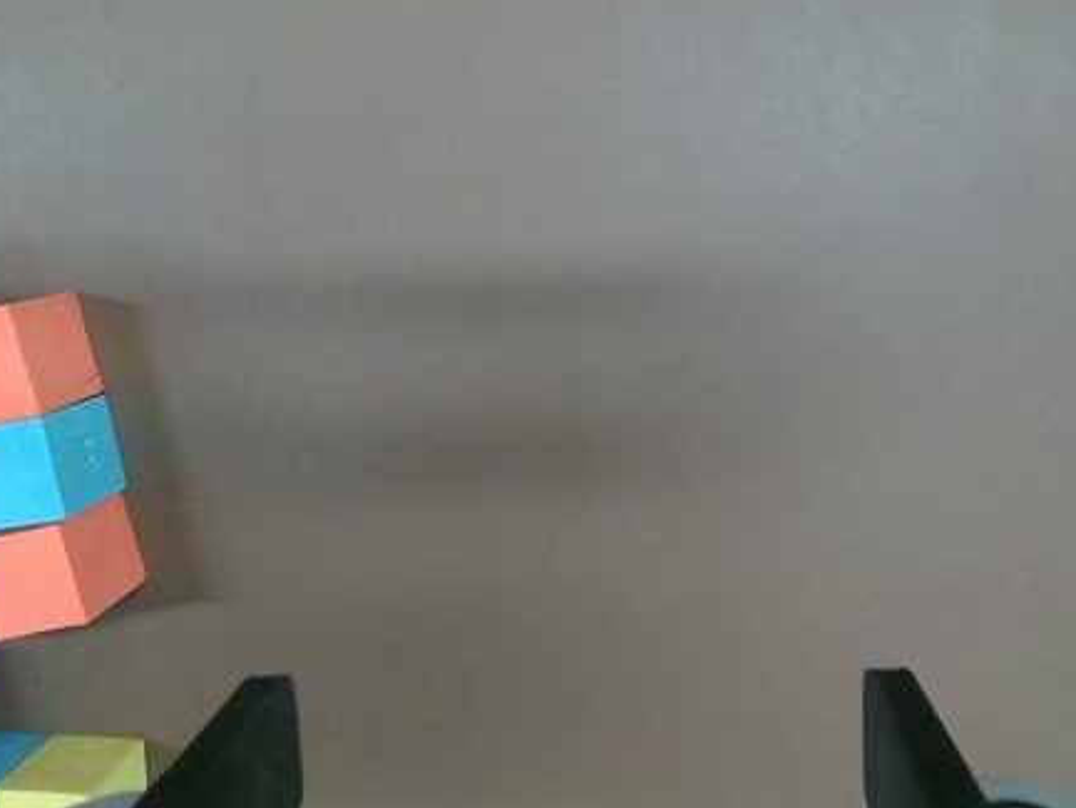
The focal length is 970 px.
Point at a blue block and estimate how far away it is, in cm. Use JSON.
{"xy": [21, 471], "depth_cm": 51.9}
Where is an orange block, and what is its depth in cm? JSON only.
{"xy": [13, 359], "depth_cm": 51.2}
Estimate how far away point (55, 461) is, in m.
0.522
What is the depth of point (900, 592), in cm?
56.9
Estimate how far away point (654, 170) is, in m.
0.536
